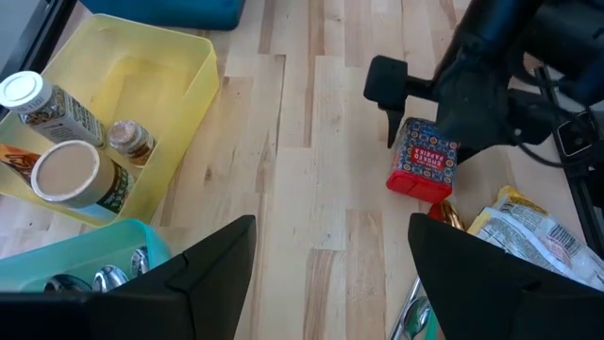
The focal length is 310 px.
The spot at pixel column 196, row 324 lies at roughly 6.3 centimetres from the camera.
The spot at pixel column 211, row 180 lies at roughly 38.0 centimetres from the camera.
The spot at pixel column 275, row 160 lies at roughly 39.0 centimetres from the camera.
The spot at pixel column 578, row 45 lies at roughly 20.2 centimetres from the camera.
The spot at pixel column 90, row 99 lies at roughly 43.1 centimetres from the camera.
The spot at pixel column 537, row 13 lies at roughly 21.8 centimetres from the camera.
